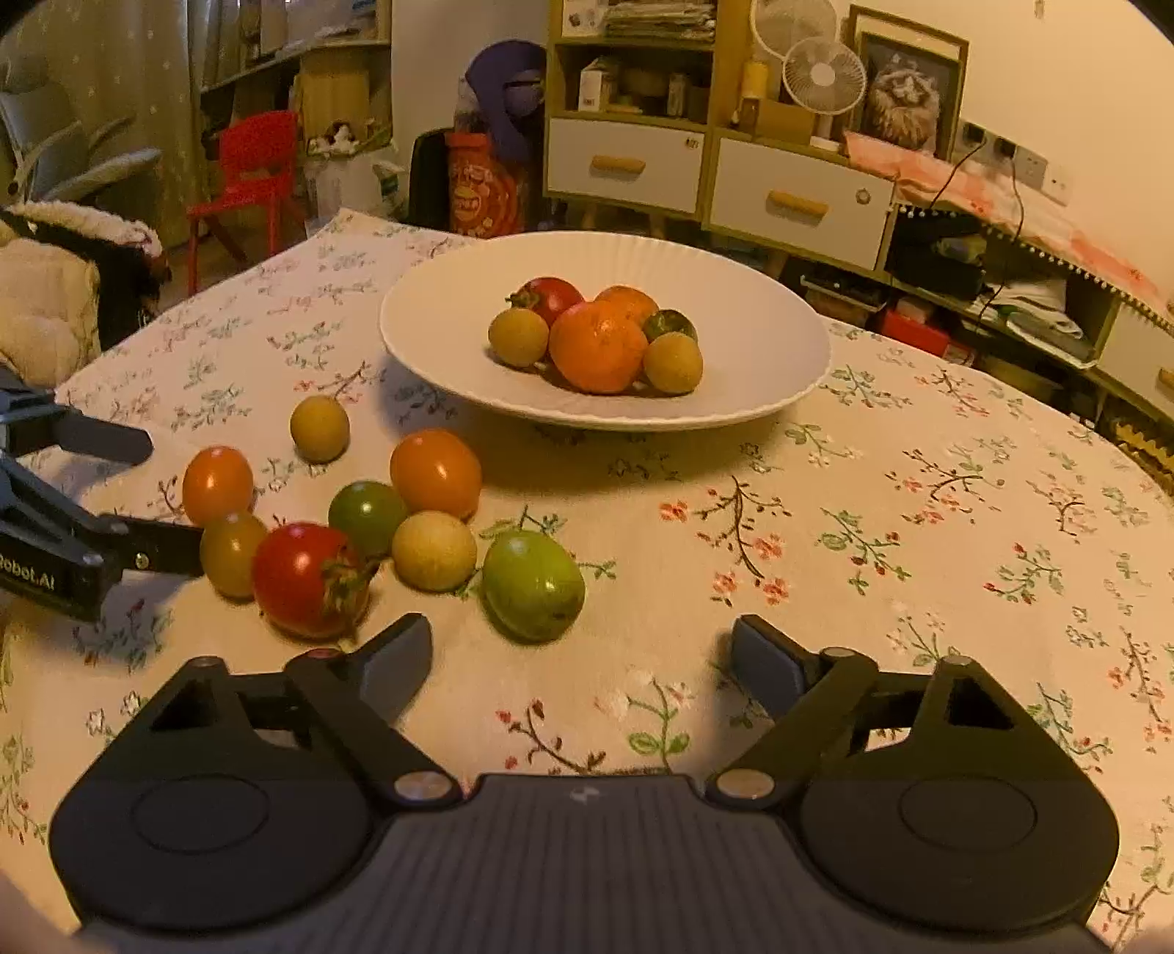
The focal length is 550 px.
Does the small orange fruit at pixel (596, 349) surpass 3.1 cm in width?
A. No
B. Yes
B
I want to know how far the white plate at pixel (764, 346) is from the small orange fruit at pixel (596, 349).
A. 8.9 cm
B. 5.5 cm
A
